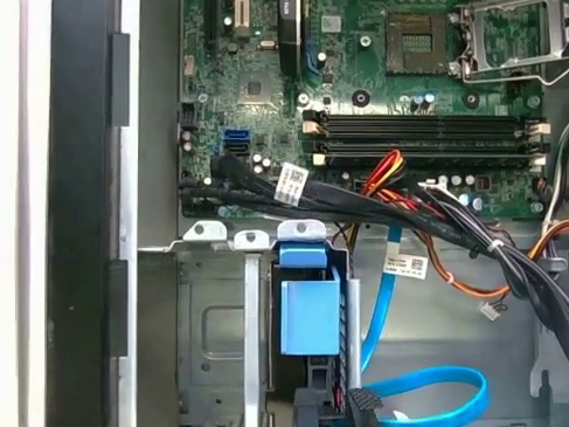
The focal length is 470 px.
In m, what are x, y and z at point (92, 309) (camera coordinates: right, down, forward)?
(-0.060, 0.030, 0.147)

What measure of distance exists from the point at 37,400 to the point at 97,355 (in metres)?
0.22

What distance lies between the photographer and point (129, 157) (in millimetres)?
158

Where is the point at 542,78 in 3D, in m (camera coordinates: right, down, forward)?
(0.168, -0.087, 0.296)

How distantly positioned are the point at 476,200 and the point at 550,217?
4.8 centimetres

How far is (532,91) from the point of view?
12.14 inches

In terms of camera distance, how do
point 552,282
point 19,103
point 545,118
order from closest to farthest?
point 552,282 → point 545,118 → point 19,103

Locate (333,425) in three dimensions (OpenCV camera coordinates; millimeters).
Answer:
(15, 66, 142)

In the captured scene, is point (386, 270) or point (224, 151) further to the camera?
point (224, 151)

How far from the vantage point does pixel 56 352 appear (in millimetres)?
146

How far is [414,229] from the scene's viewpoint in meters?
0.25

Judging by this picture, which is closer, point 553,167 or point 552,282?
point 552,282

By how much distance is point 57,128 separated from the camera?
152mm

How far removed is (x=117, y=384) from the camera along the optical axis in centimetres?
15.1

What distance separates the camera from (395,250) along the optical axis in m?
0.26

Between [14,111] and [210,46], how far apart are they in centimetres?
14.7

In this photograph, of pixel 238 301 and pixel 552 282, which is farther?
pixel 238 301

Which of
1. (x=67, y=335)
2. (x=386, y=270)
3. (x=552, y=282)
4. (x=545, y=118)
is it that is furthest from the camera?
(x=545, y=118)

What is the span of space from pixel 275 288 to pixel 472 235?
0.428 ft

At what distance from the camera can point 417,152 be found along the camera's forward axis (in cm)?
29.8

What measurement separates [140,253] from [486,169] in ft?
0.77

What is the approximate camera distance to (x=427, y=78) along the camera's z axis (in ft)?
1.02

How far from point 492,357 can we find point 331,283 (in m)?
0.21
